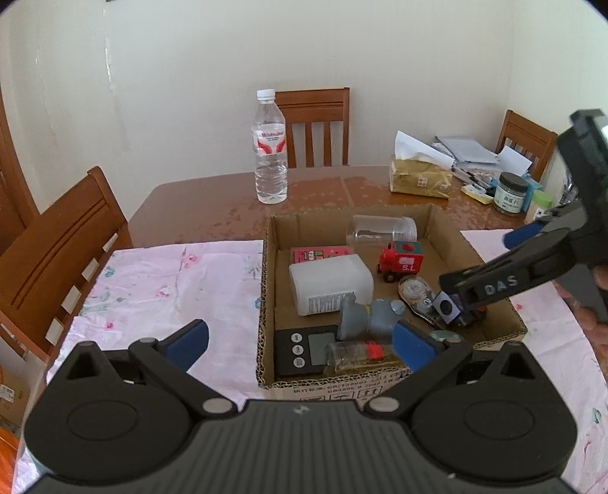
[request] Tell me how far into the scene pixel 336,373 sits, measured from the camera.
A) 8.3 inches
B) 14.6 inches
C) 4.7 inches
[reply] A) 8.3 inches
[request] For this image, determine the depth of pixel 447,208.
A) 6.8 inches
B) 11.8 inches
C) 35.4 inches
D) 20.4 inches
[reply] D) 20.4 inches
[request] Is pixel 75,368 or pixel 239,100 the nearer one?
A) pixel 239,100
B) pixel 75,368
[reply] B) pixel 75,368
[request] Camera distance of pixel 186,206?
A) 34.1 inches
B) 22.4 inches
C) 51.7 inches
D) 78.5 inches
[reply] B) 22.4 inches
